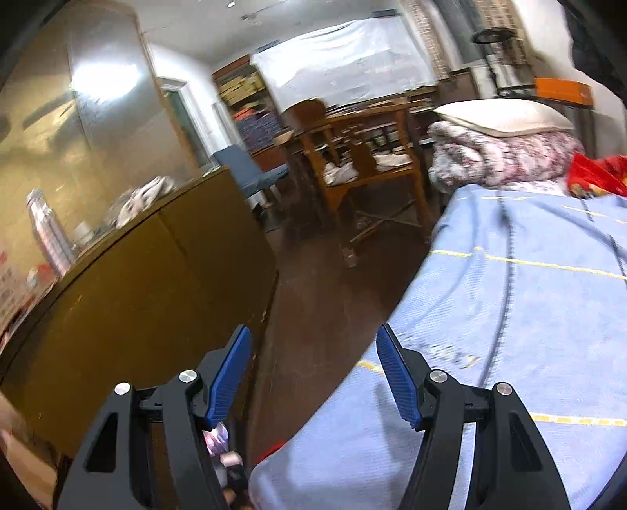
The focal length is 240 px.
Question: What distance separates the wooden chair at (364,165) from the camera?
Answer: about 88 centimetres

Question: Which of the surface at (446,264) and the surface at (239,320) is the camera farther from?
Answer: the surface at (239,320)

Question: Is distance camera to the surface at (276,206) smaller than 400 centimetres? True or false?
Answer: true

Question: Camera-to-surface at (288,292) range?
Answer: about 124 centimetres

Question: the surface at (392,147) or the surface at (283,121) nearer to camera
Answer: the surface at (392,147)

